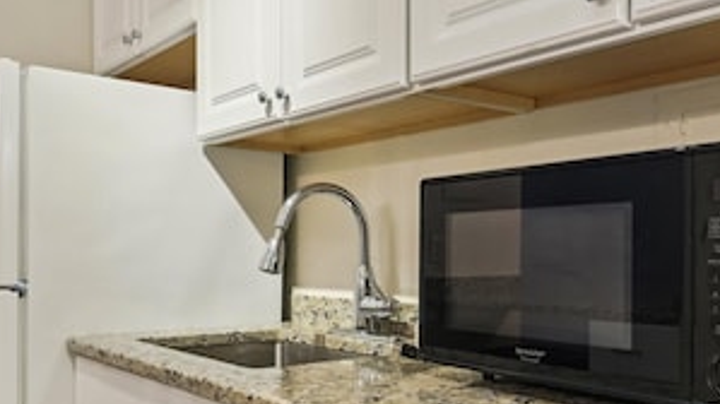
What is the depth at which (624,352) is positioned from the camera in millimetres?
959

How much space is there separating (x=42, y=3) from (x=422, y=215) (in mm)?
1698

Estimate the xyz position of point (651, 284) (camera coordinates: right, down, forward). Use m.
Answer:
(0.35, 0.10, 0.94)

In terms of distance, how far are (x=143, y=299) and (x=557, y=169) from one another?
1112 mm

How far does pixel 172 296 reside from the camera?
1.85 meters

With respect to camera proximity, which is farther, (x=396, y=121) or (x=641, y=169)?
(x=396, y=121)

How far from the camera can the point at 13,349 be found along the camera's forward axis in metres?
1.62

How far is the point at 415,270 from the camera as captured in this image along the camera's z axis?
5.73 ft

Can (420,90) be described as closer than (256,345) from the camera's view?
Yes

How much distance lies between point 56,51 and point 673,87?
6.14ft

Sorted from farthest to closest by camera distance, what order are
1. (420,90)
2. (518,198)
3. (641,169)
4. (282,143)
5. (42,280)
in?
(282,143)
(42,280)
(420,90)
(518,198)
(641,169)

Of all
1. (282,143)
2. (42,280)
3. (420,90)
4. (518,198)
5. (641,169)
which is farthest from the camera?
(282,143)

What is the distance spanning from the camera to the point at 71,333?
5.57 ft

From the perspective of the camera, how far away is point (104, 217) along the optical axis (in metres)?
1.75

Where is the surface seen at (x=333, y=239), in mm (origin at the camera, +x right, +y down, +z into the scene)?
(-71, 101, 1997)

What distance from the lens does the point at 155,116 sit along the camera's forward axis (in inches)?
72.5

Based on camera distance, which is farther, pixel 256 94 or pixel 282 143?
pixel 282 143

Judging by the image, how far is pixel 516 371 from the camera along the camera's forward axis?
1084 millimetres

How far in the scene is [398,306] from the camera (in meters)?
1.74

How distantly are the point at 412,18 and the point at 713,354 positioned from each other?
748 mm

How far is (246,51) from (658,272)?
1068 mm

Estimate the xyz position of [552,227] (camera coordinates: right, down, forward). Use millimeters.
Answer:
(271, 38, 1096)

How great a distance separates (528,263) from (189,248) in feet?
3.34
